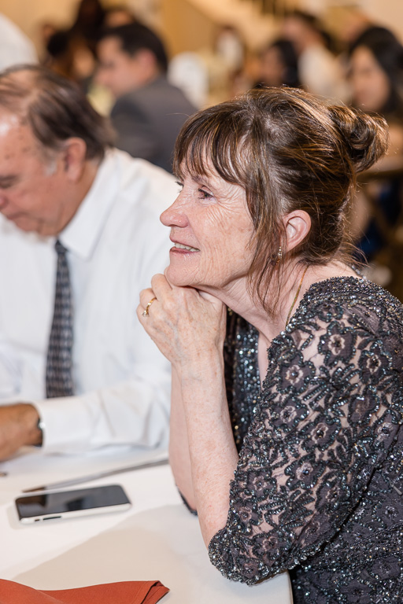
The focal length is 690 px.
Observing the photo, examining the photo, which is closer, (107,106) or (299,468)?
(299,468)

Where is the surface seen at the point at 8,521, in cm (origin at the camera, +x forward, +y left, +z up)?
(128, 36, -40)

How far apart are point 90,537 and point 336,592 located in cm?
44

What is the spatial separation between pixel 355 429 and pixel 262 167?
1.49 ft

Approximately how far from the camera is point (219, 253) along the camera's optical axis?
4.04ft

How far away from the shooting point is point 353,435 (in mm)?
1080

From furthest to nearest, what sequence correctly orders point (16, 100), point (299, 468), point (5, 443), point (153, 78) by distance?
point (153, 78) → point (16, 100) → point (5, 443) → point (299, 468)

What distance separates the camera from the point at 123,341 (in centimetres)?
194

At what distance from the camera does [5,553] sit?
118 centimetres

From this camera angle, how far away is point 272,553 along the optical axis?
41.8 inches

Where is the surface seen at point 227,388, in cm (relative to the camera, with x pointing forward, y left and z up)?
(146, -6, -18)

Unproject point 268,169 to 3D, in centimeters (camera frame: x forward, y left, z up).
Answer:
(117, -11, 22)

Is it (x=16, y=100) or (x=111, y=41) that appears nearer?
(x=16, y=100)

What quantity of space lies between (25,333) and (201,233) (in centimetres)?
109

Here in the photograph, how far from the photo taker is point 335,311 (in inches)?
43.6

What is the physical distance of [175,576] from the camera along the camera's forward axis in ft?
3.65

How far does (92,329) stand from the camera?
198 cm

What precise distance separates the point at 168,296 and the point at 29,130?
2.58 ft

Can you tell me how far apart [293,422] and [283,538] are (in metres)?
0.18

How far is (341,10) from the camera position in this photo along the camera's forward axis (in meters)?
9.96

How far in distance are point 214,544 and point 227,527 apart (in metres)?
0.03

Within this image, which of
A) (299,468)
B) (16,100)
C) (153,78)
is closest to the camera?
(299,468)

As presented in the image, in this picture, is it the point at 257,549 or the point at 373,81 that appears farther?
the point at 373,81
